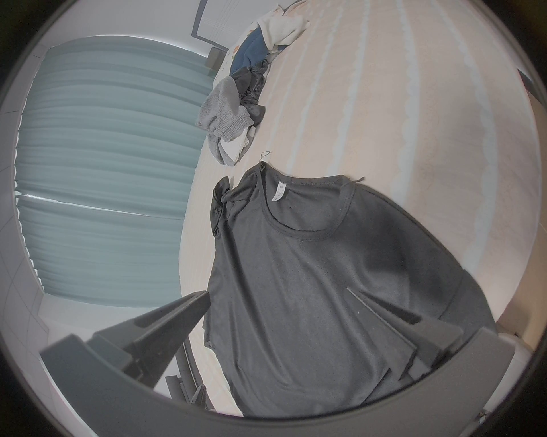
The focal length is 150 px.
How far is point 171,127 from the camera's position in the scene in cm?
108.5

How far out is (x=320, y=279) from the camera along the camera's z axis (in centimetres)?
15.0

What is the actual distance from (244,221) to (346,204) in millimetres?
205

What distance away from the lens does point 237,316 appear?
27.1cm

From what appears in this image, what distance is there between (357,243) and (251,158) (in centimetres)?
27.8

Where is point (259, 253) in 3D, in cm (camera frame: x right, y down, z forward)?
(-2.3, 5.7, 24.2)

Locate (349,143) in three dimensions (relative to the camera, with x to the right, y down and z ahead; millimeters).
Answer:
(85, -84, 144)

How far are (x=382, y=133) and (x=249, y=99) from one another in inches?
14.27

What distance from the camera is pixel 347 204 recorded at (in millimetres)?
132

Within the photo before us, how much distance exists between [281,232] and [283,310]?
0.112m

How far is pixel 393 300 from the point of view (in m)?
0.091

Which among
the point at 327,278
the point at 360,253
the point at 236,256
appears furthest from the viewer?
the point at 236,256

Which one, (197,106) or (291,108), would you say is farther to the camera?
(197,106)

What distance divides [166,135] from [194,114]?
0.337 m

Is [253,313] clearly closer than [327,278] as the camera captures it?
No

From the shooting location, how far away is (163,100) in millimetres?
925

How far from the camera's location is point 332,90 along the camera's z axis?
16.2 centimetres

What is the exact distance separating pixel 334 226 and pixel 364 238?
0.034 m

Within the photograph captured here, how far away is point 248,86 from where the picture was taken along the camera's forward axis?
0.326 m

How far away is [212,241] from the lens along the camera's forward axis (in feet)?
1.476

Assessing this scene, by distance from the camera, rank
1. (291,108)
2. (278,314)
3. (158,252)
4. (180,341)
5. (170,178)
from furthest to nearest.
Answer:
(158,252) → (170,178) → (291,108) → (278,314) → (180,341)

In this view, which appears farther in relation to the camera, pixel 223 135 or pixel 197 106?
pixel 197 106

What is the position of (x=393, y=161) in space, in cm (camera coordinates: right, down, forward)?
(11.0, -5.3, 10.8)
